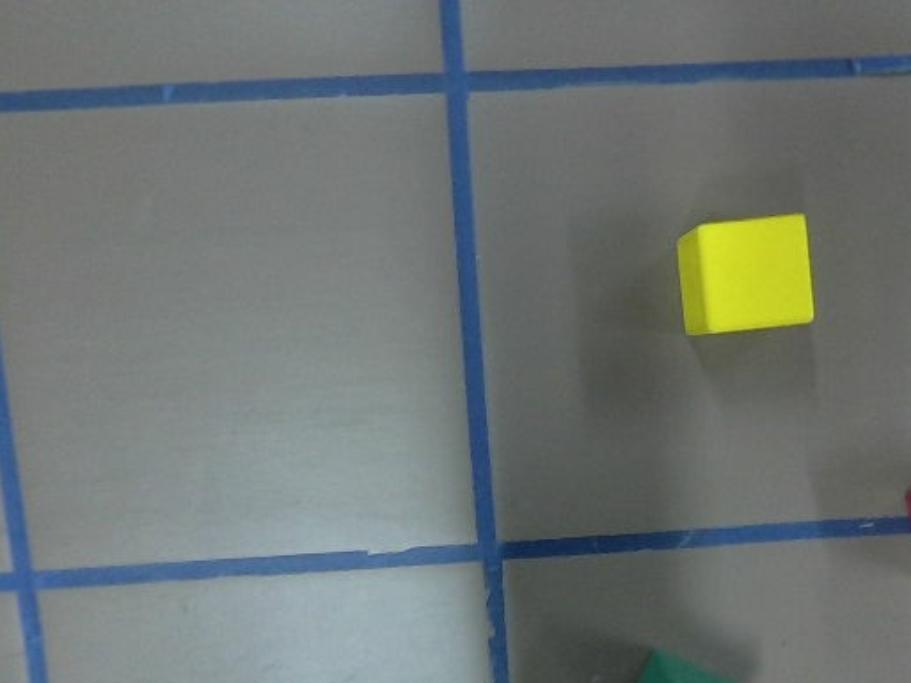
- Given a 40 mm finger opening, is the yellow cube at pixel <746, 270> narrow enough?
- No.
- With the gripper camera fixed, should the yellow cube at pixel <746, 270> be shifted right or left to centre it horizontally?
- Left.
